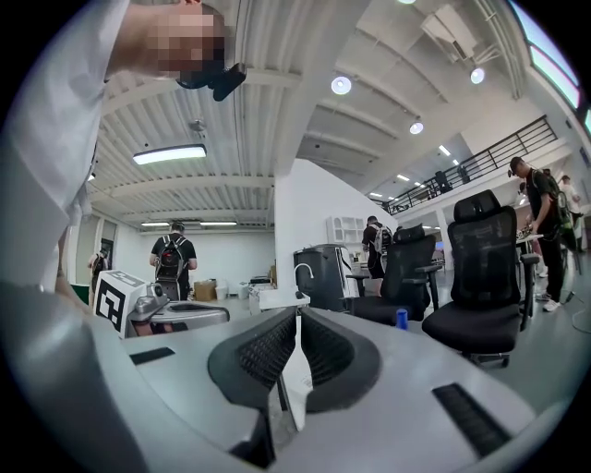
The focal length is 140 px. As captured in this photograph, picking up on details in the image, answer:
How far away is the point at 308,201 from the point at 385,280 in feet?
8.174

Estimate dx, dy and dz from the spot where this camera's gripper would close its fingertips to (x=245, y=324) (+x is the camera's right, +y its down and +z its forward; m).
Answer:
(-0.028, 0.003, -0.030)

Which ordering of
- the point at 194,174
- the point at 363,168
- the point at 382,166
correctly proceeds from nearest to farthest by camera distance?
the point at 194,174 < the point at 382,166 < the point at 363,168

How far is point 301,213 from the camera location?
10.284 feet

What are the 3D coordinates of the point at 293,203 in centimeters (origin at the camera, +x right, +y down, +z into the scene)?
(-11.3, -55.5, 228.8)

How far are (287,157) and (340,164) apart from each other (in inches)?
223.65

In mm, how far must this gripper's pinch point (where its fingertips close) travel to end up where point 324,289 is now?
1662

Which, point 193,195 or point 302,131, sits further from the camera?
point 193,195

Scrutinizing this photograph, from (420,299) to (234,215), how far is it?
463.5cm

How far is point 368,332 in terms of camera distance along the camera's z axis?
6.6 cm

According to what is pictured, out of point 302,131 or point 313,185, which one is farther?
point 313,185

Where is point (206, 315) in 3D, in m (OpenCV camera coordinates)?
(-0.115, 0.097, 0.139)

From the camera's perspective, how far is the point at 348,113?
3985 millimetres

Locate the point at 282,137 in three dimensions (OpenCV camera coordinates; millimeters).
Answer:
(-241, -1344, 1635)

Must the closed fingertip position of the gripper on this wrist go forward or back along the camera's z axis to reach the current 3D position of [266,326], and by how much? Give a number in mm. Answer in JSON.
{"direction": "back", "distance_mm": 26}

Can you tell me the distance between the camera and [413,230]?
113.7 centimetres

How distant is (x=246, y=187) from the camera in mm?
2928

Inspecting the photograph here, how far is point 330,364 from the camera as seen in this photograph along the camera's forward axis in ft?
0.220

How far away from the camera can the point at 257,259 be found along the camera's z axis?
499.2 cm

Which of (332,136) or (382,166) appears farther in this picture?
(382,166)

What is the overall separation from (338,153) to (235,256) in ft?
20.310

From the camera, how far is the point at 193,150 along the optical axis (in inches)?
53.30

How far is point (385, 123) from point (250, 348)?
746.3 centimetres

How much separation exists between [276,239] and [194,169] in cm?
207.7

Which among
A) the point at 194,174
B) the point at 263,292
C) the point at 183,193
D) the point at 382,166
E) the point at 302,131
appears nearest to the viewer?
the point at 302,131

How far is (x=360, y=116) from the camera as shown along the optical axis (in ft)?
13.442

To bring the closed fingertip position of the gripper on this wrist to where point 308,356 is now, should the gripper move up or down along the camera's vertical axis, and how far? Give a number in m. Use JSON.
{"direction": "down", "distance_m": 0.036}
